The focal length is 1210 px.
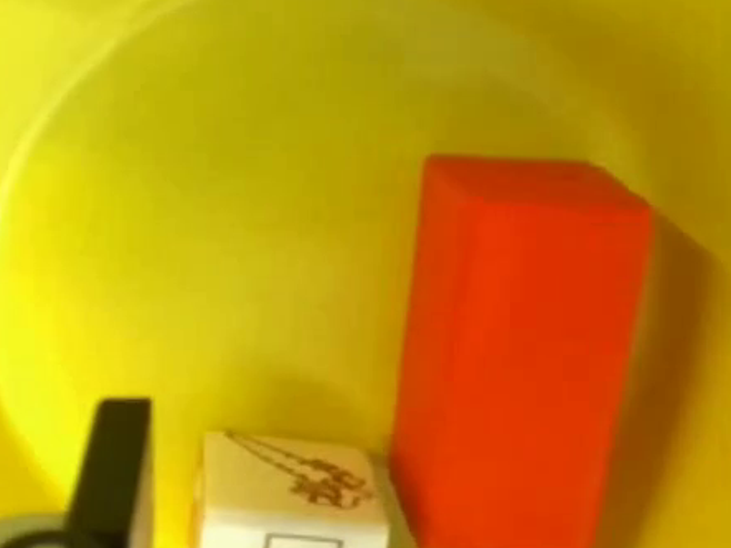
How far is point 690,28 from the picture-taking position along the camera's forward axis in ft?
0.586

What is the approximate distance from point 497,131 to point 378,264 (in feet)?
0.099

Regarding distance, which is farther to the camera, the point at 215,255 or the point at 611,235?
the point at 215,255

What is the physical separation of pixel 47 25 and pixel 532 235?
0.077 meters

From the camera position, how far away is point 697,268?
0.706ft

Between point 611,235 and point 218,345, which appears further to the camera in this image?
point 218,345

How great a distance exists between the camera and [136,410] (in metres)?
0.149

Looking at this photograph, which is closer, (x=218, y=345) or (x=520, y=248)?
(x=520, y=248)

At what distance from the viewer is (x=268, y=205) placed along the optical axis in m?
0.207

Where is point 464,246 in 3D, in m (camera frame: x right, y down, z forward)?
(0.014, -0.004, 0.182)

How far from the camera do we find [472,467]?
19.4 cm

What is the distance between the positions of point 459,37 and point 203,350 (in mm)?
69

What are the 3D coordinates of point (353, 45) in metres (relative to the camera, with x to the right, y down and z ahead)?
(-0.002, -0.037, 0.200)

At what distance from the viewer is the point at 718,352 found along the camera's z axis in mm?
214

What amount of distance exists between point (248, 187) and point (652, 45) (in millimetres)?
67

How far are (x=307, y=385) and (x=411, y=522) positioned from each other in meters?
0.031

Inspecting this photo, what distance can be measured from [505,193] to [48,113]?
0.243ft

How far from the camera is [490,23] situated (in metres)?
0.201

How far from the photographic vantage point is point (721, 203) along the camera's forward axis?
0.667 ft

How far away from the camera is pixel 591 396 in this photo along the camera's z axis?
0.625ft

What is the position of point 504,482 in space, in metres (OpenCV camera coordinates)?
(0.022, 0.033, 0.195)
